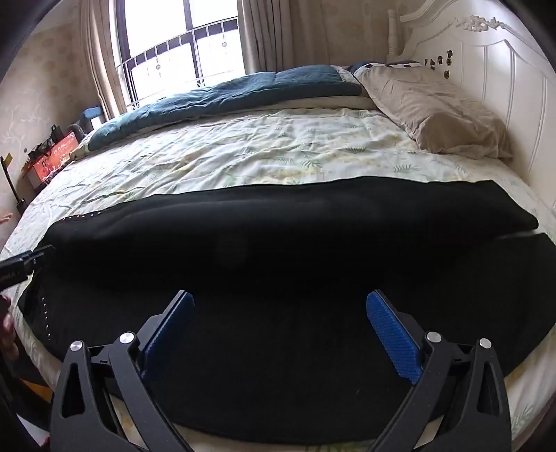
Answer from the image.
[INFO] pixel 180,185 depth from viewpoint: 31.5 cm
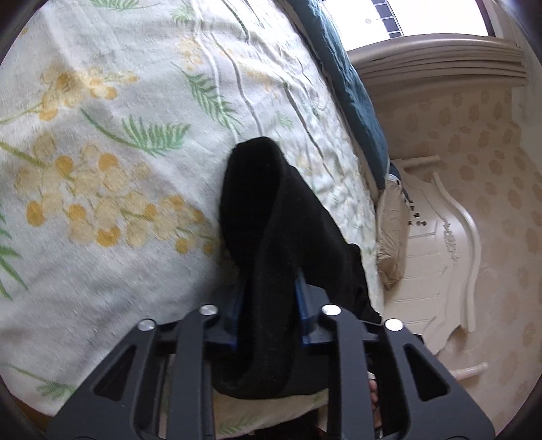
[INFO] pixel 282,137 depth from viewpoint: 19.7 cm
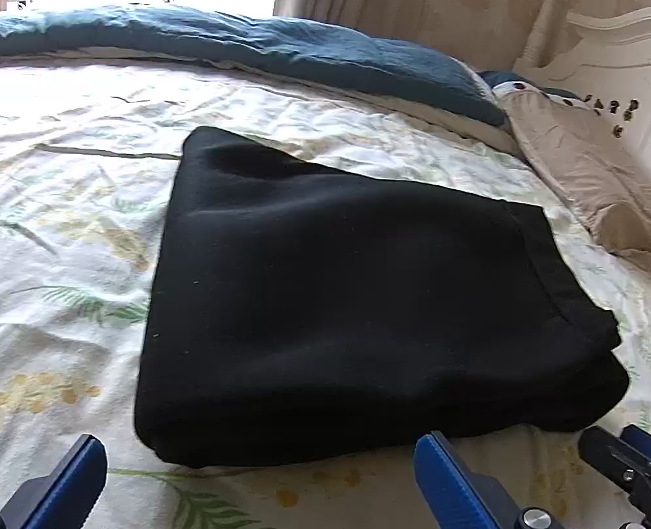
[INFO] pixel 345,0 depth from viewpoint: 131.0 cm
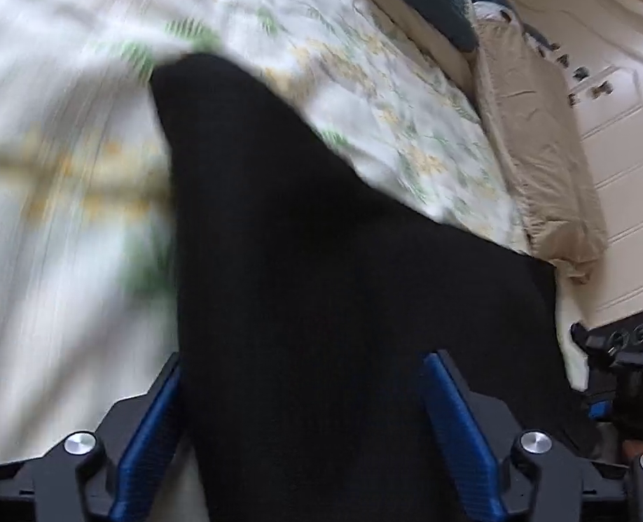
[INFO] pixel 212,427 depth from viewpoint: 10.3 cm
